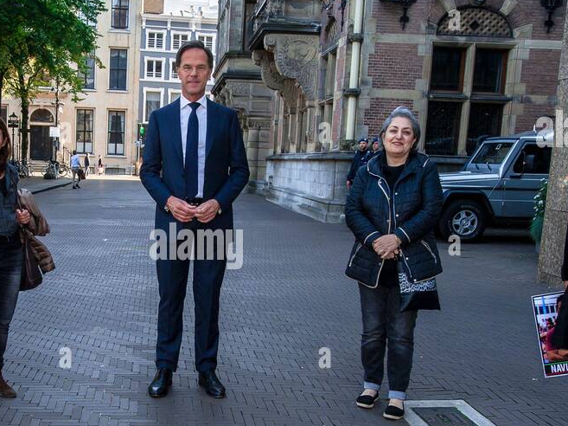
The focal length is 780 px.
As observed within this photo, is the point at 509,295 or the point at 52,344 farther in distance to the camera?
the point at 509,295

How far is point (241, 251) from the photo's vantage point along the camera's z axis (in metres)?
14.0

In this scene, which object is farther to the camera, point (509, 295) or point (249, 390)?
point (509, 295)

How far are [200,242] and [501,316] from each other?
4664 mm

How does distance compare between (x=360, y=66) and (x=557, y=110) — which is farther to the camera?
(x=360, y=66)

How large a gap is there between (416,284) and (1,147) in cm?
282

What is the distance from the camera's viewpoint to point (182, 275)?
5360 mm

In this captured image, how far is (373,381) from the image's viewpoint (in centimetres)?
541

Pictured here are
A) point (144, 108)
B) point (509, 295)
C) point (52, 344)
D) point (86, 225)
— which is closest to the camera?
point (52, 344)

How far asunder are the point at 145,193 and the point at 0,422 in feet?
101

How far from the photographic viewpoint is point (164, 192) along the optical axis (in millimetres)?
5291

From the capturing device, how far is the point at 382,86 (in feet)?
66.7

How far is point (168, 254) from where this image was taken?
5343 mm

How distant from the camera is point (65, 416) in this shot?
477 cm

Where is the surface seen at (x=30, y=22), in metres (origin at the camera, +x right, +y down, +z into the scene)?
(-9.33, -7.01, 28.69)

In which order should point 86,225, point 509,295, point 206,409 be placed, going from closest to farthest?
point 206,409
point 509,295
point 86,225

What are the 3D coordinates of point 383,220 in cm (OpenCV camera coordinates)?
(64, 6, 524)

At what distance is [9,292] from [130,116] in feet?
211

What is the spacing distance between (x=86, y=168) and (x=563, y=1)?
47.3 m

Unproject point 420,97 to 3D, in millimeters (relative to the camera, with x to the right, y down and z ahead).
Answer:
(3380, -2857, 20539)

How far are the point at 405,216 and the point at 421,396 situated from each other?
4.62 feet

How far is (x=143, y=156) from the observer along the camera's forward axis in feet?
17.8

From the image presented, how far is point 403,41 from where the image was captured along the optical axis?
20392 millimetres
